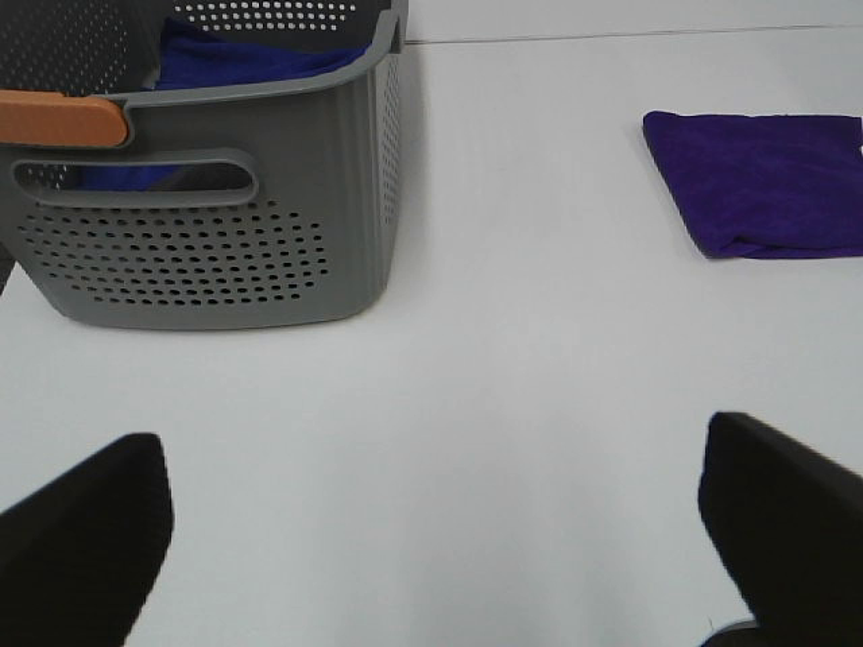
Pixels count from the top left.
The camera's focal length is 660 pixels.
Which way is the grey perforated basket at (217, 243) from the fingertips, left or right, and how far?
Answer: left 0.116 m
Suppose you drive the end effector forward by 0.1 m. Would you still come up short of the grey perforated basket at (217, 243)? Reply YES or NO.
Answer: YES
